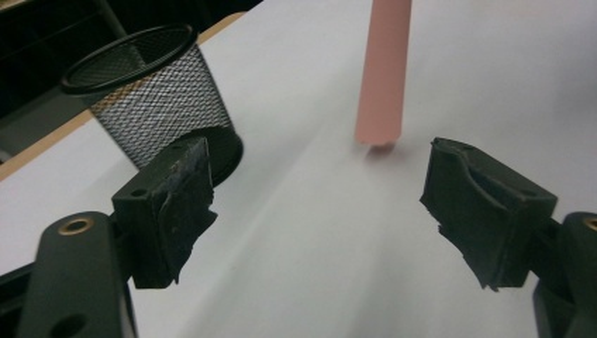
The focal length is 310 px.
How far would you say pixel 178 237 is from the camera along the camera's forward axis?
83 mm

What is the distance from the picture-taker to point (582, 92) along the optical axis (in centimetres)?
21.7

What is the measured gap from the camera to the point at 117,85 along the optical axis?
17.0cm

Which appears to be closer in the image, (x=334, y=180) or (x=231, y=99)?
(x=334, y=180)

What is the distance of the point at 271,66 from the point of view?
1.206ft

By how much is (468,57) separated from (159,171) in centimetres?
30.4

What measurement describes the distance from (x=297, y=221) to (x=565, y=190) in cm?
15.0

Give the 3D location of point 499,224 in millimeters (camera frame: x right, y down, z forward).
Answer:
(50, 14, 75)

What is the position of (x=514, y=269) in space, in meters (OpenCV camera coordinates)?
(0.054, 0.025, 0.076)

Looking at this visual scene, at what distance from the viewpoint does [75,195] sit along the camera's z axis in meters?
0.272

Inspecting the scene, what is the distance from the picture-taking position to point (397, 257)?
16.1 cm

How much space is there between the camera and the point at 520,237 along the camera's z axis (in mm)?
72

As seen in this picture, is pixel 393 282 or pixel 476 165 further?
pixel 393 282

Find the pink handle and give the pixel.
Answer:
(385, 69)

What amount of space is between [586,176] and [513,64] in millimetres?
136

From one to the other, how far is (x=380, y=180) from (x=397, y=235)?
0.142 feet

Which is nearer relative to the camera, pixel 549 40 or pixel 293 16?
pixel 549 40

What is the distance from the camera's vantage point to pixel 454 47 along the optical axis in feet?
1.003
